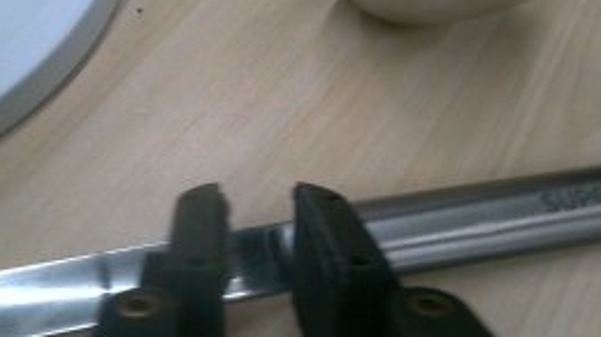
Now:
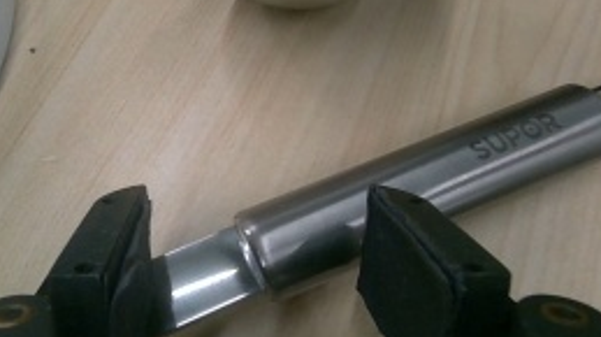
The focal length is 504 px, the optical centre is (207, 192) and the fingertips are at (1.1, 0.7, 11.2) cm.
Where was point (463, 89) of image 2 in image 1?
[532, 130]
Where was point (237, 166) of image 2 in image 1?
[310, 154]
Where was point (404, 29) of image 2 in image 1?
[487, 62]
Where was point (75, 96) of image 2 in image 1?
[171, 60]
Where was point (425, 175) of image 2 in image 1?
[488, 211]
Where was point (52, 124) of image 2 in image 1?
[146, 80]
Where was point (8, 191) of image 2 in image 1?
[96, 133]
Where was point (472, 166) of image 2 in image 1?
[534, 212]
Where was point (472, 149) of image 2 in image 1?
[542, 200]
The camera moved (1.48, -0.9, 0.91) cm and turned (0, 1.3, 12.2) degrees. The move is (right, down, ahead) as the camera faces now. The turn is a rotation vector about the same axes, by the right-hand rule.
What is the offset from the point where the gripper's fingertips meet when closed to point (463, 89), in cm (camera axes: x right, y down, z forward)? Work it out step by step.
Same point in image 1: (532, 130)
Lens distortion: small
Without the rotation = (532, 130) rotated by (0, -1.3, -12.2) degrees = (496, 66)
Shift in x = 496 − 463 = 33 px
Pixels from centre = 496 − 207 = 289 px
Depth = (focal length × move right − pixels from centre × move ahead) ÷ shift = (504 × 1.48 − 289 × 0.91) ÷ 33 = (745.92 − 262.99) ÷ 33 = 482.93 ÷ 33 = 14.6 cm
Right of the camera = (x − centre x) × depth ÷ focal length = (463 − 207) × 14.6 ÷ 504 = 7.4 cm
Down from the camera = (y − centre y) × depth ÷ focal length = (89 − 192) × 14.6 ÷ 504 = -3.0 cm
From the fingertips = (right, down, depth) − fingertips = (7.4, -3.0, 14.6) − (1.1, 0.7, 11.2) = (6.3, -3.7, 3.4) cm
Between the fingers? no
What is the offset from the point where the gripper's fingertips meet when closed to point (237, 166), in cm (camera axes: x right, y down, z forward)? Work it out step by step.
Same point in image 1: (310, 154)
Lens distortion: small
Without the rotation = (310, 154) rotated by (0, -1.3, -12.2) degrees = (288, 135)
Shift in x = 288 − 237 = 51 px
Pixels from centre = 288 − 207 = 81 px
Depth = (focal length × move right − pixels from centre × move ahead) ÷ shift = (504 × 1.48 − 81 × 0.91) ÷ 51 = (745.92 − 73.71) ÷ 51 = 672.21 ÷ 51 = 13.2 cm
Right of the camera = (x − centre x) × depth ÷ focal length = (237 − 207) × 13.2 ÷ 504 = 0.8 cm
Down from the camera = (y − centre y) × depth ÷ focal length = (166 − 192) × 13.2 ÷ 504 = -0.7 cm
From the fingertips = (right, down, depth) − fingertips = (0.8, -0.7, 13.2) − (1.1, 0.7, 11.2) = (-0.3, -1.4, 2.0) cm
Between the fingers? no
